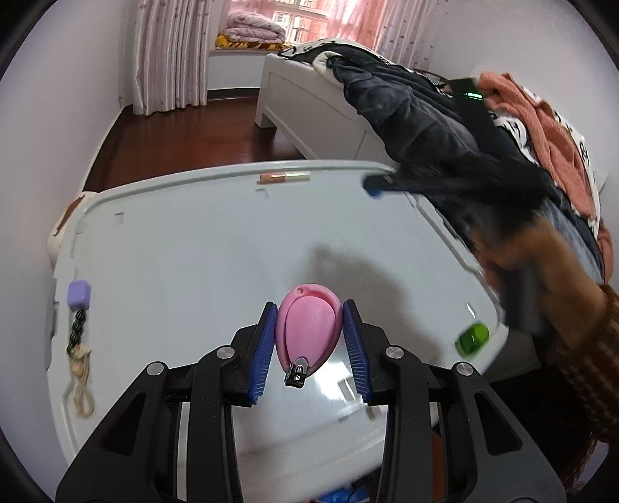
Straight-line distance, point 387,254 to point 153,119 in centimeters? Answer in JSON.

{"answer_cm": 177.0}

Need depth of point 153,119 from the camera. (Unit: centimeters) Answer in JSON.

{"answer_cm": 121.0}

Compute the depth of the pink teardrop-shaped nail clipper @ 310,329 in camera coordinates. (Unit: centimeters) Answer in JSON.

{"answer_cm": 10.5}

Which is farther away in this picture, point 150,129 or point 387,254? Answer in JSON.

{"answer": "point 150,129"}

